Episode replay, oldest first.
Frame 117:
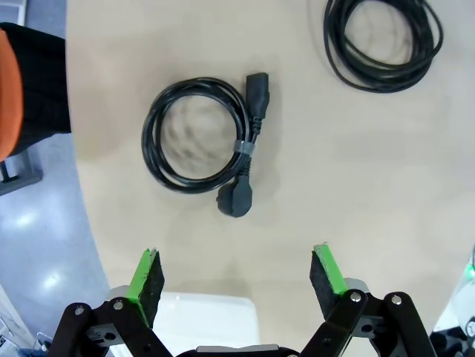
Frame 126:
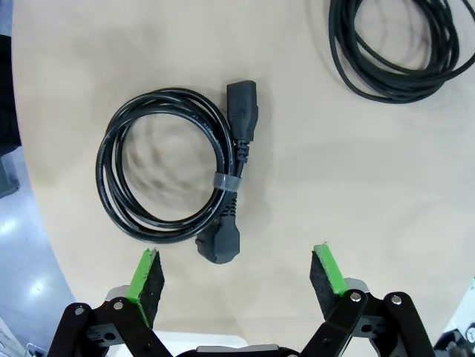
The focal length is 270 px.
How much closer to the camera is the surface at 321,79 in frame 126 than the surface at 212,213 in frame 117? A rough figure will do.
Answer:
5 inches
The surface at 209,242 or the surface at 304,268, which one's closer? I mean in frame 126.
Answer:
the surface at 209,242
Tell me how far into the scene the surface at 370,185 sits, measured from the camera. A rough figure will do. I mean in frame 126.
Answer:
approx. 9 inches
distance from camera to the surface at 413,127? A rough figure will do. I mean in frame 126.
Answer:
approx. 8 inches
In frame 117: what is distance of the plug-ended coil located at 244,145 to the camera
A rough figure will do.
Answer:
approx. 10 inches
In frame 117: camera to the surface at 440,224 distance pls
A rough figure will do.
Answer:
approx. 11 inches
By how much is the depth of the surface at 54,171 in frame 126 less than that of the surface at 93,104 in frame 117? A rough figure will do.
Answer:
2 inches
